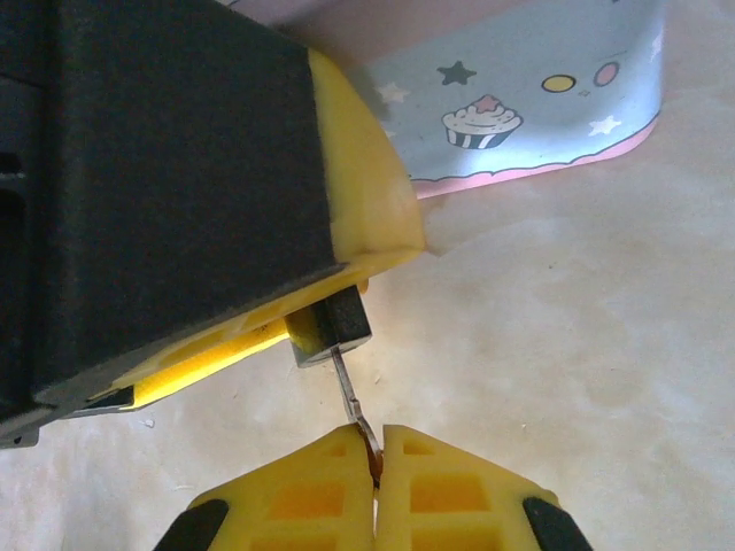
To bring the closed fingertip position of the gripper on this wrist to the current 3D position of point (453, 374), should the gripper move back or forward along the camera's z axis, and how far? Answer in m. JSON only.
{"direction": "forward", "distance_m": 0.027}

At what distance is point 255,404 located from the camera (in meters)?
0.153

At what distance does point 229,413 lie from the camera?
159 mm

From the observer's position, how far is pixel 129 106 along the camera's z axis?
0.179 feet

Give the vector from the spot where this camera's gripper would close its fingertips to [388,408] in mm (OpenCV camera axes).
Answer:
(5, 1, 34)

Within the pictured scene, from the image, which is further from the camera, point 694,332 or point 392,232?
point 694,332

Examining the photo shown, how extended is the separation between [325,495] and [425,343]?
6.3 cm

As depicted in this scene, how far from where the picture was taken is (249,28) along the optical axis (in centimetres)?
6.5

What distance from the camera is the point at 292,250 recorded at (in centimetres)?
6.4

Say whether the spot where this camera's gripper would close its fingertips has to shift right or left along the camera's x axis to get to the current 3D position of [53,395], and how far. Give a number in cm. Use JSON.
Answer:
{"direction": "left", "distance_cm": 3.7}

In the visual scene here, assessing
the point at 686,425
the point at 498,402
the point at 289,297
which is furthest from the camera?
the point at 498,402

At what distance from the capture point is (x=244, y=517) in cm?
6.0

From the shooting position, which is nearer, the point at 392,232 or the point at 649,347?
the point at 392,232

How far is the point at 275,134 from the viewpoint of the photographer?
2.59 inches

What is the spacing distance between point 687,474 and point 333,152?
9.4 centimetres

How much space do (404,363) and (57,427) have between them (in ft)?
0.612

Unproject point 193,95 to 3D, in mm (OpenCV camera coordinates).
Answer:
(-23, -24, 59)

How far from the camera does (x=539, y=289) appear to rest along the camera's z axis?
4.48 inches

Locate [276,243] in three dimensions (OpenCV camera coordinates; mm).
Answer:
(-13, -5, 63)

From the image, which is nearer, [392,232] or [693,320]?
[392,232]

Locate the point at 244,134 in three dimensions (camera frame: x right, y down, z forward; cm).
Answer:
(-1.7, -2.0, 6.3)

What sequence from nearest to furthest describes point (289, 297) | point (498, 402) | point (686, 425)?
point (289, 297) < point (686, 425) < point (498, 402)

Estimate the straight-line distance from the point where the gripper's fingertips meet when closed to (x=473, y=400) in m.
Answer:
0.035

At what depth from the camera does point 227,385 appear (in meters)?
0.162

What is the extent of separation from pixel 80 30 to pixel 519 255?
101 millimetres

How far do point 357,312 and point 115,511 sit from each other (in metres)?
0.158

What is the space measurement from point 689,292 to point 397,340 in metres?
0.072
